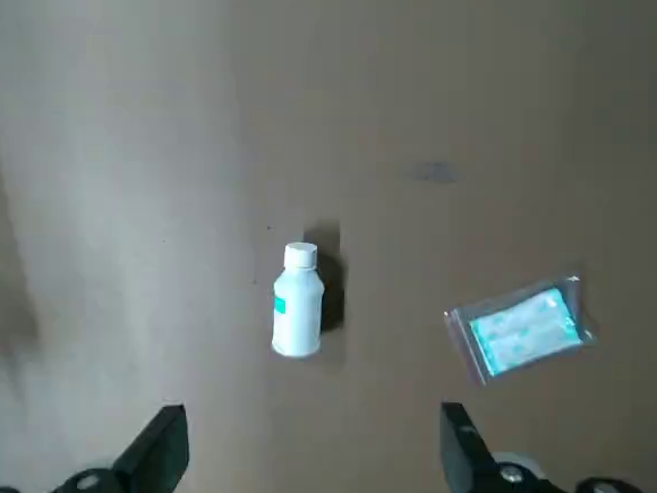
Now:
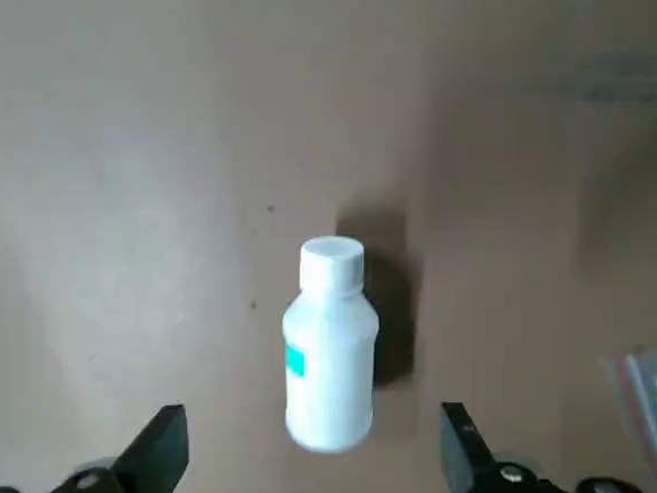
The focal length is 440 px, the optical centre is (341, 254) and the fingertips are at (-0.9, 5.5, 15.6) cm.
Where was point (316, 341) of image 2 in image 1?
[292, 294]
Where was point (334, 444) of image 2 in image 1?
[299, 353]
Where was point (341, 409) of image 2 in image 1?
[303, 332]
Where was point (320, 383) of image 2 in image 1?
[292, 317]
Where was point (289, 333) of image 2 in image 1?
[277, 291]
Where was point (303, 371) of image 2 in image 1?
[284, 310]
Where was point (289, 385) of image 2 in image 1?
[275, 321]
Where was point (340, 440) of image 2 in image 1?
[302, 350]
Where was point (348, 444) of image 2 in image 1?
[306, 353]
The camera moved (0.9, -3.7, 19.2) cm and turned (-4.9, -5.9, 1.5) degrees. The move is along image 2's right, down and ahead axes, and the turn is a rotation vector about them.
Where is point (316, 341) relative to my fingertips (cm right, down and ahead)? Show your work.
Same point in image 1: (292, 294)
Lens distortion: small
With the camera's turn undone = (292, 294) rotated by (4.9, 5.9, -1.5) degrees = (338, 257)
Parallax in y = 257 - 341 = -84 px
Pixels from centre = 257 - 254 = 3 px
Depth = (focal length * move down - pixels from centre * move ahead) / parallax = (440 * (-3.7) - 3 * 19.2) / (-84) = (-1628 - 57.6) / (-84) = -1685.6 / (-84) = 20.1 cm
Right of the camera = (x - centre x) * depth / focal length = (316 - 341) * 20.1 / 440 = -1.1 cm
Down from the camera = (y - centre y) * depth / focal length = (341 - 254) * 20.1 / 440 = 4.0 cm
Offset = (right, down, depth) - fingertips = (-1.1, 4.0, 20.1) - (-0.9, 5.5, 15.6) = (-0.2, -1.5, 4.5) cm
Between the fingers? no
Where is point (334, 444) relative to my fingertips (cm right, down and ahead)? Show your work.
Same point in image 1: (299, 353)
Lens distortion: small
With the camera's turn undone = (299, 353) rotated by (4.9, 5.9, -1.5) degrees = (347, 314)
Parallax in y = 314 - 444 = -130 px
Pixels from centre = 314 - 254 = 60 px
Depth = (focal length * move down - pixels from centre * move ahead) / parallax = (440 * (-3.7) - 60 * 19.2) / (-130) = (-1628 - 1152) / (-130) = -2780 / (-130) = 21.4 cm
Right of the camera = (x - centre x) * depth / focal length = (334 - 341) * 21.4 / 440 = -0.3 cm
Down from the camera = (y - centre y) * depth / focal length = (444 - 254) * 21.4 / 440 = 9.2 cm
Offset = (right, down, depth) - fingertips = (-0.3, 9.2, 21.4) - (-0.9, 5.5, 15.6) = (0.6, 3.7, 5.8) cm
Between the fingers? no
